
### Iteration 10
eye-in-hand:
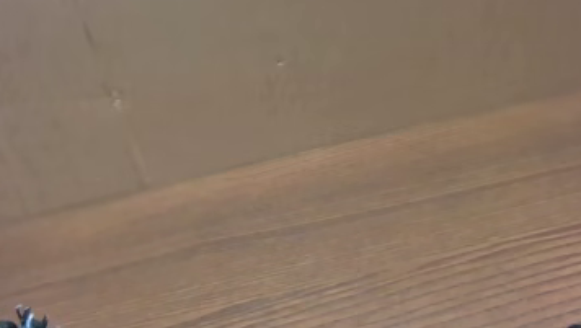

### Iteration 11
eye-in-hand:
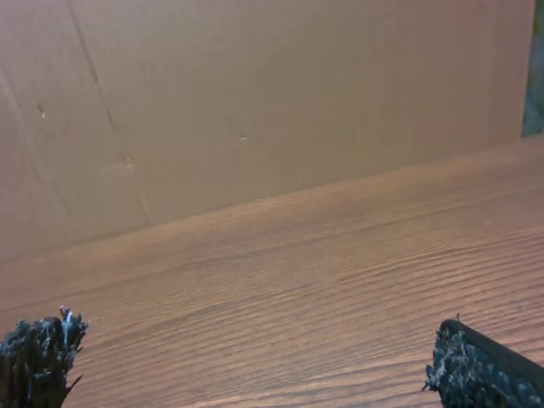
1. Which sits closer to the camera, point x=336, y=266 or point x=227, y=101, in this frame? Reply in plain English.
Point x=336, y=266 is closest.
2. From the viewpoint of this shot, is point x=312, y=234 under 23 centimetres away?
no
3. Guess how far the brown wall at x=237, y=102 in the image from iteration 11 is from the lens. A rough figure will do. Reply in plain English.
Around 58 centimetres.
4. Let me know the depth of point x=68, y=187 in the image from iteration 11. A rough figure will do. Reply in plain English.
It's about 60 centimetres away.

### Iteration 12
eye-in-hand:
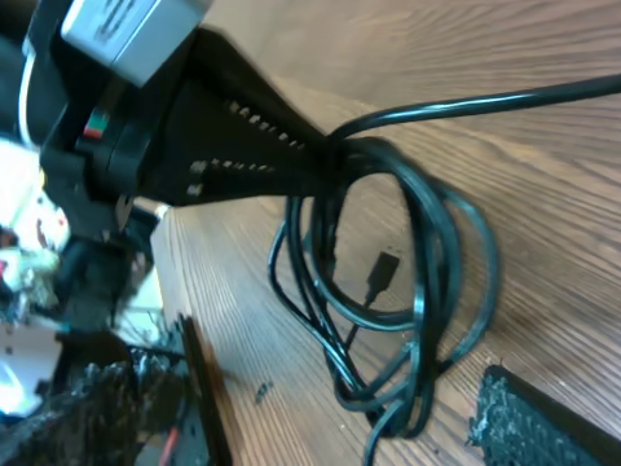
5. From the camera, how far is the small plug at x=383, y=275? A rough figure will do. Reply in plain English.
Somewhere near 34 centimetres.
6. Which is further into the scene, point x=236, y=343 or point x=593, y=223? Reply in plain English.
It would be point x=236, y=343.

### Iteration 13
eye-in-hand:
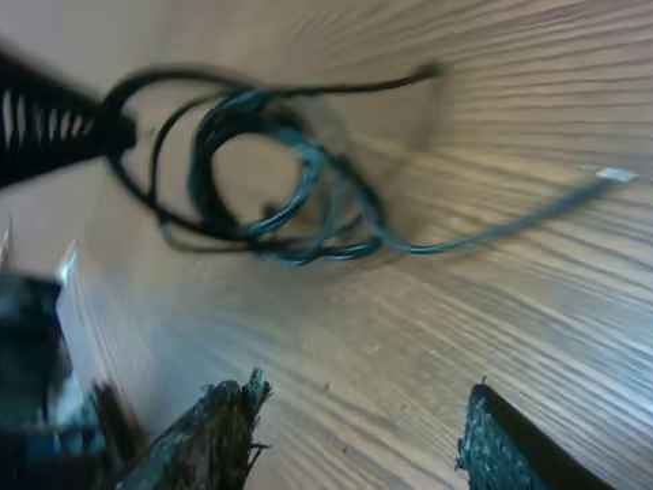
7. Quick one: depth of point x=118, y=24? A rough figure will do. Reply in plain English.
About 85 centimetres.
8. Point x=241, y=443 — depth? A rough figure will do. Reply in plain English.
9 centimetres or so.
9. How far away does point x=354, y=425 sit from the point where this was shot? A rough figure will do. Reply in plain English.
It's roughly 27 centimetres from the lens.
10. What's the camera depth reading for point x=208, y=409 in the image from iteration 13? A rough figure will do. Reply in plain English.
8 centimetres from the camera.

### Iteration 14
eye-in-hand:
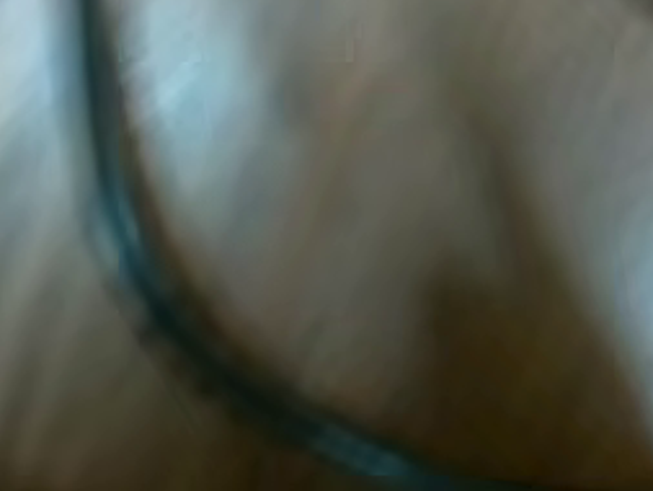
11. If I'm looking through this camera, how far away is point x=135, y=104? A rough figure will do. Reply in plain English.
It's 9 centimetres away.

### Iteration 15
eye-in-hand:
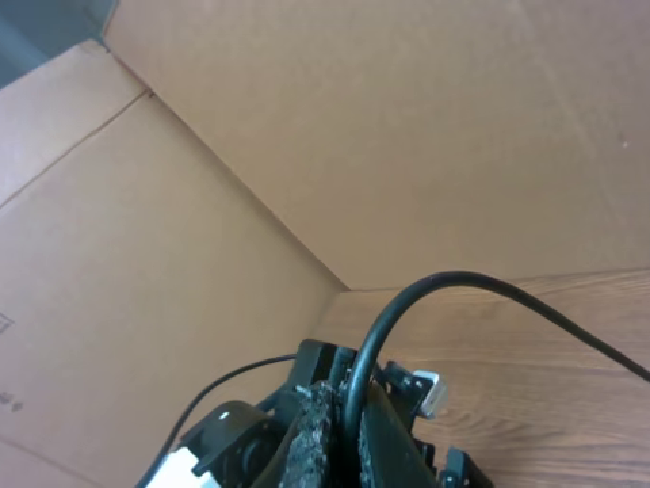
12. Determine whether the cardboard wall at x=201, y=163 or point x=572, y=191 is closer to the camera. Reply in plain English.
point x=572, y=191
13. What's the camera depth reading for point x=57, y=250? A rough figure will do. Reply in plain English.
I'd say 84 centimetres.
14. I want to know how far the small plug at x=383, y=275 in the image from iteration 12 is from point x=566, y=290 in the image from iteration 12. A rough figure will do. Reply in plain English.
It's about 14 centimetres.
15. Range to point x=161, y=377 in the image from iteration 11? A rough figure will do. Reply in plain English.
It's 33 centimetres away.
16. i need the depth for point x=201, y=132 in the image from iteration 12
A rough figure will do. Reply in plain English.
Approximately 15 centimetres.
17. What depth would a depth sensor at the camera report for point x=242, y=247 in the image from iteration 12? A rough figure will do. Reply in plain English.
I'd say 57 centimetres.
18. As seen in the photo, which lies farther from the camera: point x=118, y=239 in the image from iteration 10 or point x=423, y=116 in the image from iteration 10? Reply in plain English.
Point x=423, y=116 in the image from iteration 10 sits farther back.
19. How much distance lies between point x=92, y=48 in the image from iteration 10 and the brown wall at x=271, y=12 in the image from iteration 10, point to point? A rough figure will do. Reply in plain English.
Roughly 20 centimetres in a straight line.
